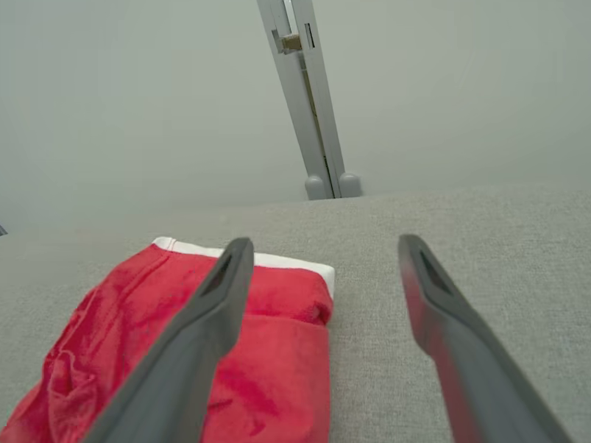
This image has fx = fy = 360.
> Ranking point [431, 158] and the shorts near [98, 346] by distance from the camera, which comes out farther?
point [431, 158]
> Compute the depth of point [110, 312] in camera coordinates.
around 22.5cm
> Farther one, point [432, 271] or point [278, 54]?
point [278, 54]
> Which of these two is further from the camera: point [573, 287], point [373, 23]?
point [373, 23]
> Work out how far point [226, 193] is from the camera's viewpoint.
around 79.6cm
